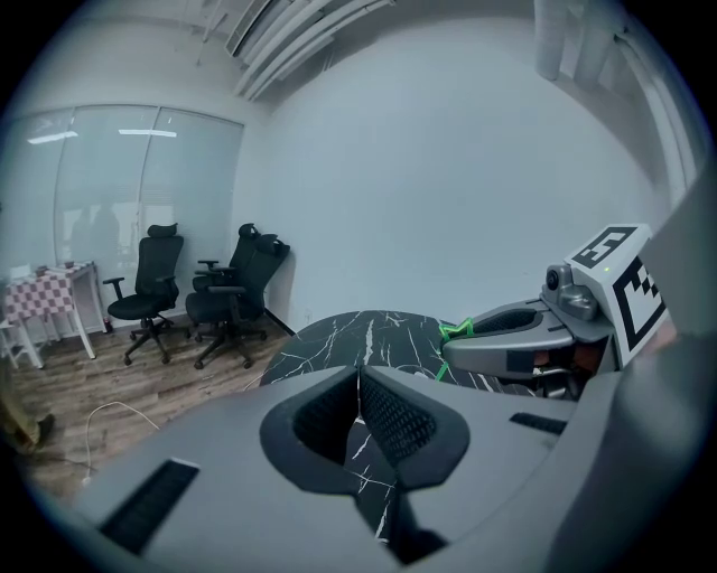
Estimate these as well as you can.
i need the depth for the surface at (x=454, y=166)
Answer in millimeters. 608 mm
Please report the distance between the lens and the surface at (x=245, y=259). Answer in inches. 66.6 in
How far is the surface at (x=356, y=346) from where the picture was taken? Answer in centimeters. 48.2 cm
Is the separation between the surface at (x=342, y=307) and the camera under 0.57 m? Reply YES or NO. NO
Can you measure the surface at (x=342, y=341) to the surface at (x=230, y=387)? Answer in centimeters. 111.0 cm
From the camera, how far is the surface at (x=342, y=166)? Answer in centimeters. 99.2 cm
